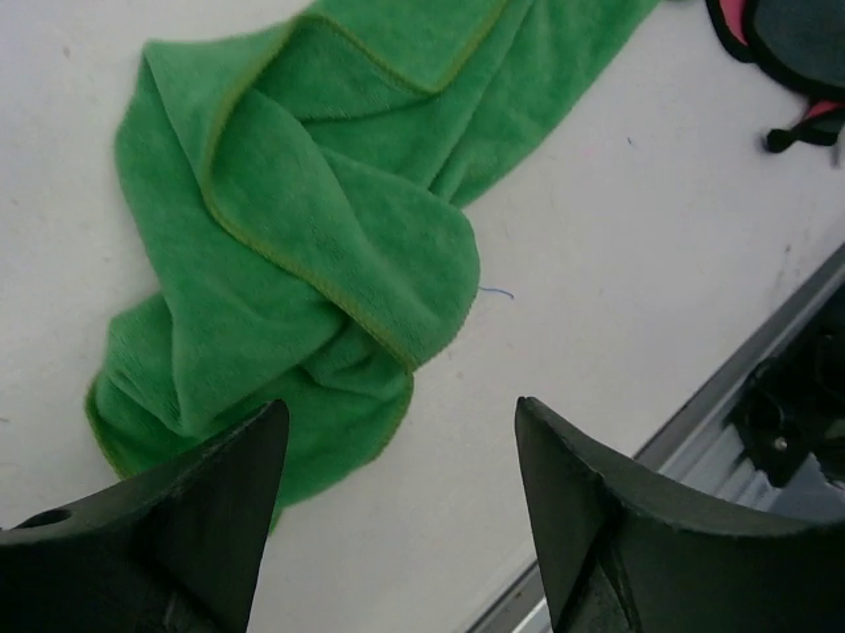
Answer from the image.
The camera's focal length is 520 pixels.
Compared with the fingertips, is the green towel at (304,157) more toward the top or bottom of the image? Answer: top
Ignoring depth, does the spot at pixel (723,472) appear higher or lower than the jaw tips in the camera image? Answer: lower
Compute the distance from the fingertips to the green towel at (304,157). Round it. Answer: 11 centimetres
